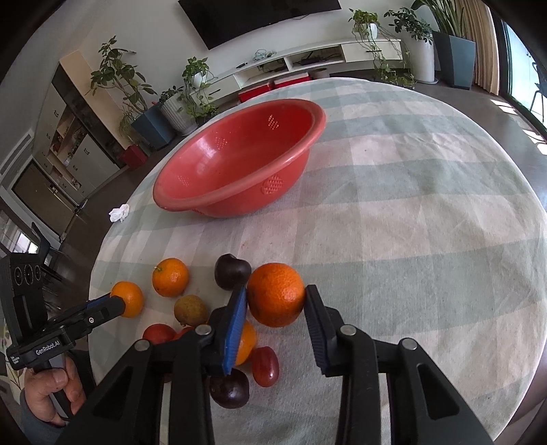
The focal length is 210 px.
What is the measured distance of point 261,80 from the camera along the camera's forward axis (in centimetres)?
155.6

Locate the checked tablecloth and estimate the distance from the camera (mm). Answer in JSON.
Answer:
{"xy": [410, 240], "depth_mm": 132}

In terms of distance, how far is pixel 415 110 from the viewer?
8.40 inches

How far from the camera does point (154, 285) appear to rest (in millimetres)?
171

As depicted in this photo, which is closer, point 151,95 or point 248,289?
point 248,289

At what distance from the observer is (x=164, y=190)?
0.20 meters

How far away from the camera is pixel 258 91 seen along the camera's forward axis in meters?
1.71

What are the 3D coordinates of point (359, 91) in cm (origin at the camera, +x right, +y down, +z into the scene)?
(15.5, -26.7, 29.3)

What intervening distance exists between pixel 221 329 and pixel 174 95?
2.43 meters

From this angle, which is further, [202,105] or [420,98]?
[202,105]

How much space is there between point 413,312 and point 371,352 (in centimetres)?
7.2

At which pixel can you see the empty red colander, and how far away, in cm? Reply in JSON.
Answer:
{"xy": [239, 164], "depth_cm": 26.5}

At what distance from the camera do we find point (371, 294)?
125 millimetres

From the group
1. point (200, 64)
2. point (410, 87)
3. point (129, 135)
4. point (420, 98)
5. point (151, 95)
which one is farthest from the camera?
point (129, 135)

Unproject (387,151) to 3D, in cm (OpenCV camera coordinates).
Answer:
(12.2, -9.4, 18.9)

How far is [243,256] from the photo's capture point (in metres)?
0.18

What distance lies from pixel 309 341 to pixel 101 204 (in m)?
3.51

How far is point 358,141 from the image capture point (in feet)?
0.70

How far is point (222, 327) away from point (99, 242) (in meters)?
2.44
